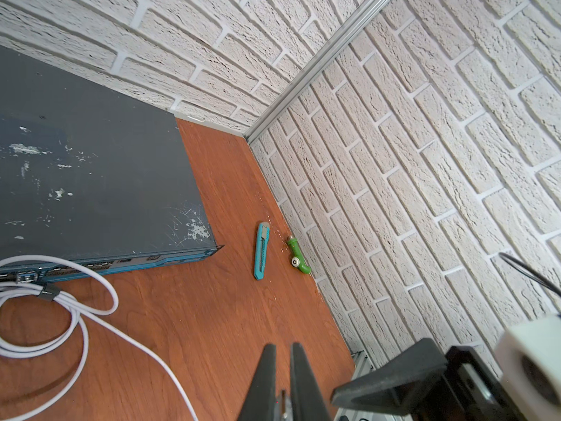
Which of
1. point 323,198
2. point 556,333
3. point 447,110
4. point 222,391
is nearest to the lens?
point 556,333

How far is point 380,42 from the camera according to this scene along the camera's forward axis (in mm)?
611

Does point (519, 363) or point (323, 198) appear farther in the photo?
point (323, 198)

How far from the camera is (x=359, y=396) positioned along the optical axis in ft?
0.49

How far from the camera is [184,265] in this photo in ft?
1.30

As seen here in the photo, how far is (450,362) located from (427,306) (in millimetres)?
490

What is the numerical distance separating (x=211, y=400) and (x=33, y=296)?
0.793 ft

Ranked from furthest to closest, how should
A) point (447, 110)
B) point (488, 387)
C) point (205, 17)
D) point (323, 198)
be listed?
1. point (323, 198)
2. point (447, 110)
3. point (205, 17)
4. point (488, 387)

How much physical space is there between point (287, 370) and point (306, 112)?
2.409 feet

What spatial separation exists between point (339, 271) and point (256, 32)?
60.9cm

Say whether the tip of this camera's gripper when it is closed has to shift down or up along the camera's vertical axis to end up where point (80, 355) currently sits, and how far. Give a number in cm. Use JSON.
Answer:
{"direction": "down", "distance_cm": 9.3}

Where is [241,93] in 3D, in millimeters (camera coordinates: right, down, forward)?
(-108, -305, 671)

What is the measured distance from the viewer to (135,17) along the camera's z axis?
41.4 centimetres

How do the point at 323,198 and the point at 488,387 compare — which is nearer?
the point at 488,387

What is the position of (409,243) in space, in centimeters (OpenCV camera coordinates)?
(32.5, 7.9, 58.6)

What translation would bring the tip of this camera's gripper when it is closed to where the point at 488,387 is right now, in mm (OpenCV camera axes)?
(130, 51, 50)

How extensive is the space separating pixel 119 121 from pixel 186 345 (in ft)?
1.12

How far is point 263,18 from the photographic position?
527mm

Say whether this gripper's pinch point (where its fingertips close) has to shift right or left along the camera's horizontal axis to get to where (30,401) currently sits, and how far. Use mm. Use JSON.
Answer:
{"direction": "left", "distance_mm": 231}

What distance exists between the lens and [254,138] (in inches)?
33.16

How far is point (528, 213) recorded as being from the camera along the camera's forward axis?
46.5cm

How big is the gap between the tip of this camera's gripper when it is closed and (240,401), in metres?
0.34

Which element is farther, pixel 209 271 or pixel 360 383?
pixel 209 271

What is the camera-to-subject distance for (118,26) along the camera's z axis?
41.0cm

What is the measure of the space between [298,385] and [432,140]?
2.080 ft

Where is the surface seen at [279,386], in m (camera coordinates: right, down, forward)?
(0.000, 0.048, 0.067)

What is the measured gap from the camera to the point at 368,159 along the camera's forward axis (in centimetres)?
63.4
